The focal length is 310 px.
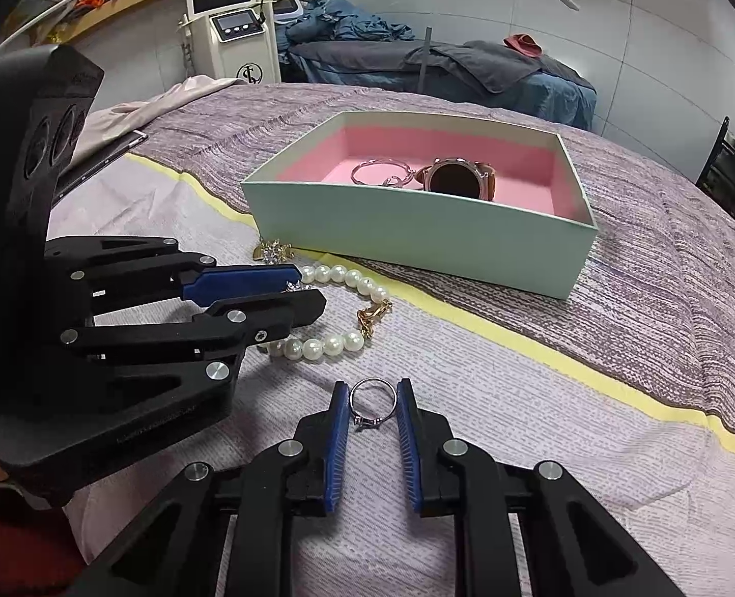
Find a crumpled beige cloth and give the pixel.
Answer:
[135, 114]

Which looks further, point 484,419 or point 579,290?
point 579,290

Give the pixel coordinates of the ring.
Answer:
[372,403]

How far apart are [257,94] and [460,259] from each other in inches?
23.04

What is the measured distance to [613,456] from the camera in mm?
86

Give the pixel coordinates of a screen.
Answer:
(234,22)

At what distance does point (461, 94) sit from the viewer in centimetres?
71.9

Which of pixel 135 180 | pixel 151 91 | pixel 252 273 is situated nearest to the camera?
pixel 252 273

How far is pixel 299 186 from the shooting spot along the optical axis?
0.16 metres

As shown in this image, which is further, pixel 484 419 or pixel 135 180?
pixel 135 180

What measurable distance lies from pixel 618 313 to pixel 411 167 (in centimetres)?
20.3

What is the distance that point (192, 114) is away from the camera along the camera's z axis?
0.46 m

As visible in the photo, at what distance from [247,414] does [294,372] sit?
0.095ft

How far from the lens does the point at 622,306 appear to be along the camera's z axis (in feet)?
0.45

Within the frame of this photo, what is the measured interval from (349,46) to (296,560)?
5.387 ft

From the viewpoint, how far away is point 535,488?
59 mm

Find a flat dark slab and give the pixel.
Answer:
(105, 157)

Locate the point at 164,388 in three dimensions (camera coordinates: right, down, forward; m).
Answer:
(-0.056, 0.024, 0.071)

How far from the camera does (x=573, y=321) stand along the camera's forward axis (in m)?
0.14

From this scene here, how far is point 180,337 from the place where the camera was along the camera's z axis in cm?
8.4

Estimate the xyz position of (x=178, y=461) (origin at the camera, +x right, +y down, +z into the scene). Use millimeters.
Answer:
(-81, 69, 102)
